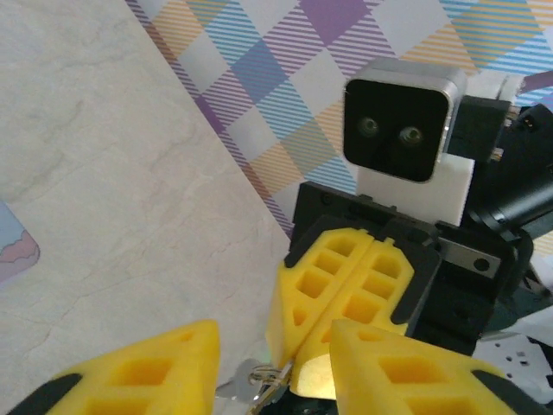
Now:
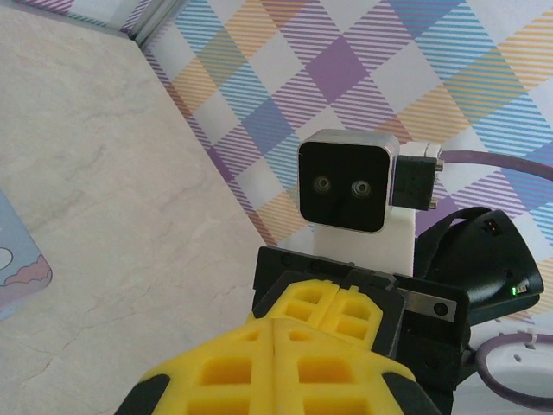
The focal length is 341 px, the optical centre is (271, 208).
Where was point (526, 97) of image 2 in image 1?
[541, 37]
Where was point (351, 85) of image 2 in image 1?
[350, 24]
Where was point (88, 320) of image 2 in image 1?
[84, 288]
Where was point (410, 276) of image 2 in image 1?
moved
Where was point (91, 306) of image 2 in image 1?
[85, 274]
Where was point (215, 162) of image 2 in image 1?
[204, 112]
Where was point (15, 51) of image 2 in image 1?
out of view
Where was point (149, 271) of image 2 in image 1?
[142, 234]
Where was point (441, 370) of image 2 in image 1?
moved
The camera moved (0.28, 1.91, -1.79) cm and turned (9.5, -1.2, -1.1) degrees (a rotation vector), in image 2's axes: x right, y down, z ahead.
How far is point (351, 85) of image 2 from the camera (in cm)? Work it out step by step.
Same point in image 1: (350, 24)
Lens distortion: small
Corrected for the turn = (350, 24) rotated by (-9.5, 1.2, 1.1) degrees = (355, 92)
Disparity in y = 92 − 85 = 7 px, too small to triangulate
Estimated depth ≈ 63.1 cm
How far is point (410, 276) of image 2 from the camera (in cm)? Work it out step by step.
Same point in image 1: it moved, so can't triangulate
Estimated depth ≈ 16.6 cm
